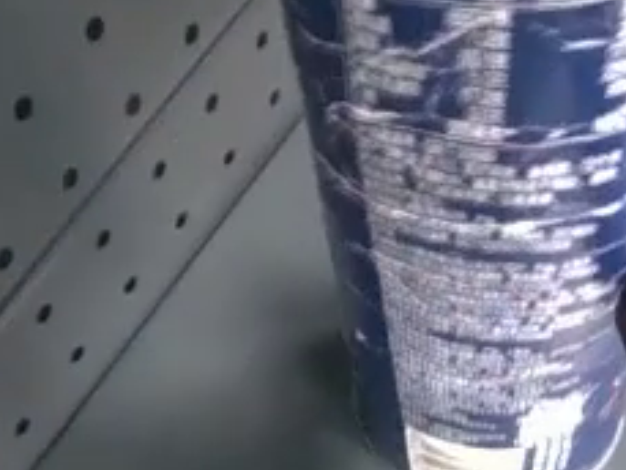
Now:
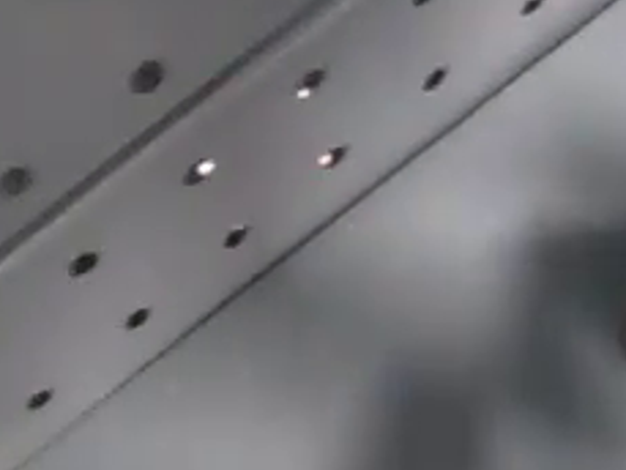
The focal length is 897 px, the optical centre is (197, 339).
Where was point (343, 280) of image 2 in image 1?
[150, 396]
